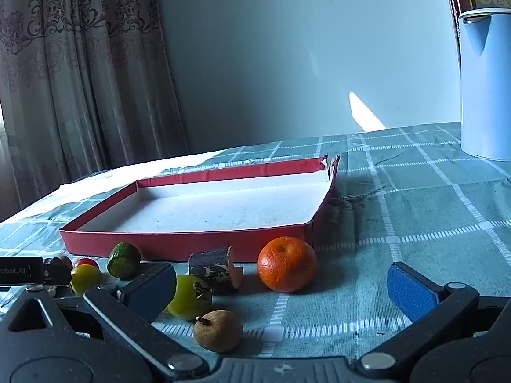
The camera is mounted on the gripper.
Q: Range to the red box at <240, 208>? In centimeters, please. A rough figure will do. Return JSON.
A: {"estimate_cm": 40}
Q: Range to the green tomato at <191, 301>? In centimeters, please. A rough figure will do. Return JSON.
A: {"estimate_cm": 21}
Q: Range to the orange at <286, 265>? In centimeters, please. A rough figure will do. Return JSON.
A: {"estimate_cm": 23}
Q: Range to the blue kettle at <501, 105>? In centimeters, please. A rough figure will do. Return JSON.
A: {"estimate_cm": 39}
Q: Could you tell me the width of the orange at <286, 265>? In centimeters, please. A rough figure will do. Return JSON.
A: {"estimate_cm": 4}
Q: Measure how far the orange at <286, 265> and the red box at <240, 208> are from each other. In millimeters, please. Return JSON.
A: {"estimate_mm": 185}
